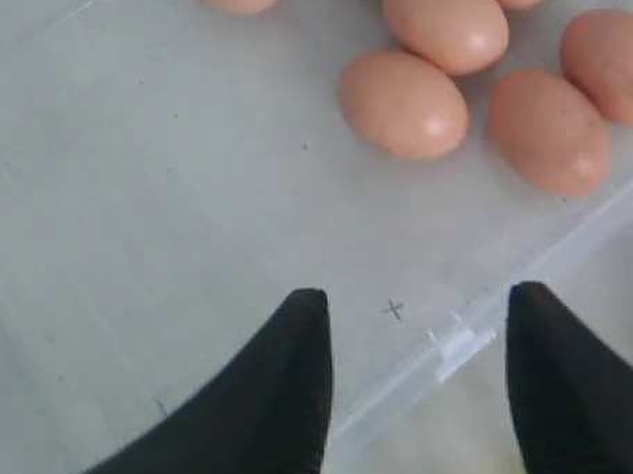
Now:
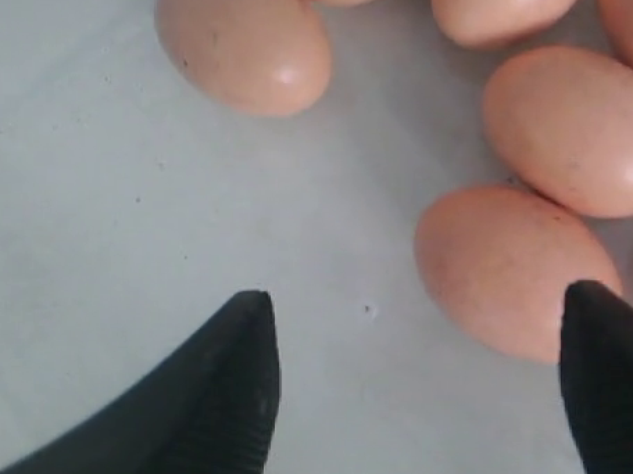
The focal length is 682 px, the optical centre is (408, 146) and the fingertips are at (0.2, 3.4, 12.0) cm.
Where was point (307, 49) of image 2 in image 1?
out of view
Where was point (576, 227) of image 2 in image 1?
[441, 76]
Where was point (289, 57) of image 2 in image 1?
out of view
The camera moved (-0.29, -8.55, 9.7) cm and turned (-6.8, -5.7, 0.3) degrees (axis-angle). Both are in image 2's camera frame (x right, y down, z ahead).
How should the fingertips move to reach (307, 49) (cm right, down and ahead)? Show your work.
Same point in image 1: out of view, so can't triangulate
Depth by eye ≈ 19.7 cm
Right of the camera = (x - centre x) * depth / focal length = (307 - 408) * 19.7 / 682 = -2.9 cm
Down from the camera = (y - centre y) * depth / focal length = (49 - 146) * 19.7 / 682 = -2.8 cm
From the fingertips = (right, down, depth) - fingertips = (-2.9, -2.8, 19.7) - (0.2, 3.4, 12.0) = (-3.1, -6.2, 7.7) cm
Is that point where the fingertips would close? no
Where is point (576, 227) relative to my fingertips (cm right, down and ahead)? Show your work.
Same point in image 1: (441, 76)
Lens distortion: small
Without the rotation = (441, 76) rotated by (6.8, 5.7, -0.3) degrees = (510, -9)
Parallax in y = -9 - 227 = -236 px
Pixels from centre = -9 - 146 = -155 px
Depth = (focal length * move down - pixels from centre * move ahead) / parallax = (682 * (-8.55) - (-155) * 9.7) / (-236) = (-5831.1 - (-1503.5)) / (-236) = -4327.6 / (-236) = 18.3 cm
Right of the camera = (x - centre x) * depth / focal length = (576 - 408) * 18.3 / 682 = 4.5 cm
Down from the camera = (y - centre y) * depth / focal length = (227 - 146) * 18.3 / 682 = 2.2 cm
From the fingertips = (right, down, depth) - fingertips = (4.5, 2.2, 18.3) - (0.2, 3.4, 12.0) = (4.3, -1.2, 6.3) cm
Is that point where the fingertips would close? no
